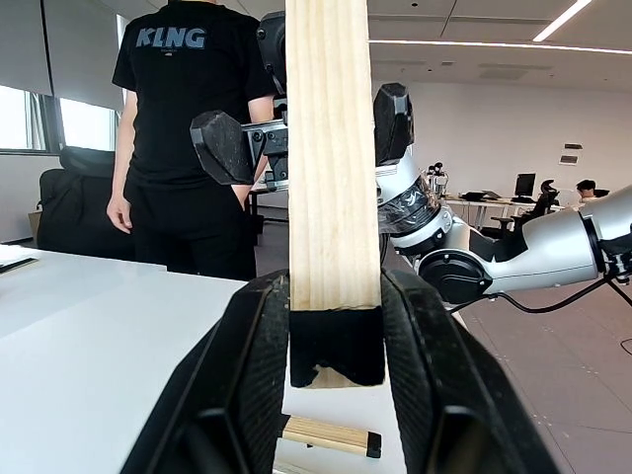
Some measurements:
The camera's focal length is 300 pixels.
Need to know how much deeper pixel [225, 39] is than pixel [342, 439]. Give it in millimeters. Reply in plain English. My estimate is 506 mm.
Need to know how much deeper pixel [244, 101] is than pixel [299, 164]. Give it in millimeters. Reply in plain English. My estimate is 784 mm.
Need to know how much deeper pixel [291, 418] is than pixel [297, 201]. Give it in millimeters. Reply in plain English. My estimate is 247 mm.
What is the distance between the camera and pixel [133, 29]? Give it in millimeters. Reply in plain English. About 842 mm from the camera.
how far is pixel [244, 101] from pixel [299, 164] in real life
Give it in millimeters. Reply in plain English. My estimate is 924 mm.
